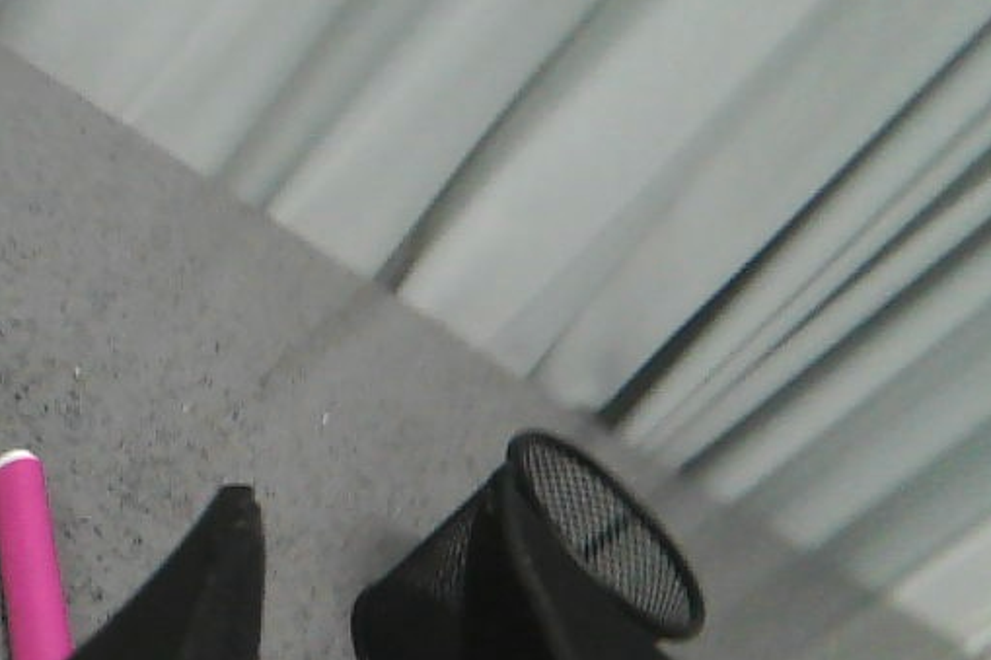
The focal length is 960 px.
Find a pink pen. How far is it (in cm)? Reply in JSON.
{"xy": [41, 643], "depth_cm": 25.3}
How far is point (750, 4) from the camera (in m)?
0.591
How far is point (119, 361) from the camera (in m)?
0.394
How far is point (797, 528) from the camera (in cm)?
87.6
